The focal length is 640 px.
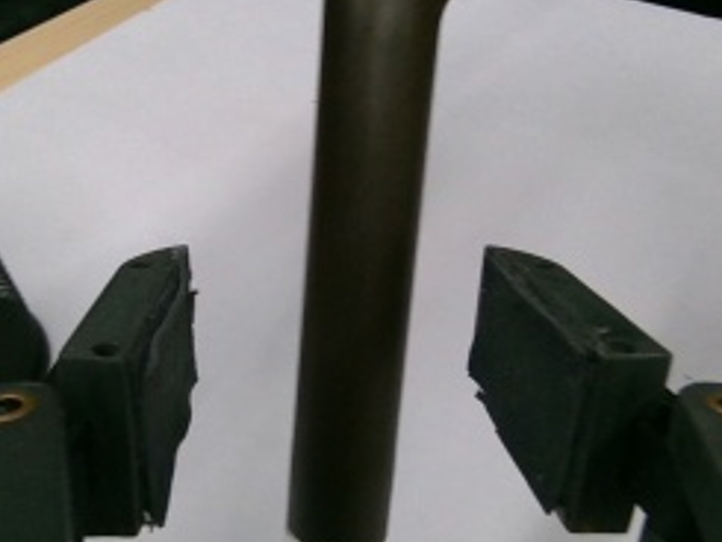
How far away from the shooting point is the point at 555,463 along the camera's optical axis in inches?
3.36

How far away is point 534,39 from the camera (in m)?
0.407

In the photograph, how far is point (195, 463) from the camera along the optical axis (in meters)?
0.209

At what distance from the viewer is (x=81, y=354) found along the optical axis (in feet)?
0.241

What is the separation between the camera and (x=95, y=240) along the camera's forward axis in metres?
0.280

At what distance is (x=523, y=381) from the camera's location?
0.309ft

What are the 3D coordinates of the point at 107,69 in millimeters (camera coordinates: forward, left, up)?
(379, 154, 123)

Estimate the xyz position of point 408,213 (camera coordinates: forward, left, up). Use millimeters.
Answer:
(99, -7, 9)

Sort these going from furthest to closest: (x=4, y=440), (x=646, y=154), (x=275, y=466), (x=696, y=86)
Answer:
1. (x=696, y=86)
2. (x=646, y=154)
3. (x=275, y=466)
4. (x=4, y=440)

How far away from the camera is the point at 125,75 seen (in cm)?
37.4

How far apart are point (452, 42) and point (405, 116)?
1.096 ft

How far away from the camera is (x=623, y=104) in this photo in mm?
360

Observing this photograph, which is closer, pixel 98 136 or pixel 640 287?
pixel 640 287

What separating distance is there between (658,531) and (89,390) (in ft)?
0.222

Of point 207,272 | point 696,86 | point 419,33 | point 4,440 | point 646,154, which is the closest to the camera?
point 4,440

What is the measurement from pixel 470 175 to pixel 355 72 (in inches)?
9.04

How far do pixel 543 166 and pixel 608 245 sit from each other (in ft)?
0.186

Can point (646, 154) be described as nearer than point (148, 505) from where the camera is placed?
No

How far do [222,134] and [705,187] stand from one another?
0.236 metres

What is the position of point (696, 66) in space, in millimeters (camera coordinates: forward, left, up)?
(389, -189, 116)

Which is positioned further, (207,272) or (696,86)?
(696,86)

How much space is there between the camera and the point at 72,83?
0.367 metres

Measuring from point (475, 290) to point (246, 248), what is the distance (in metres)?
0.099
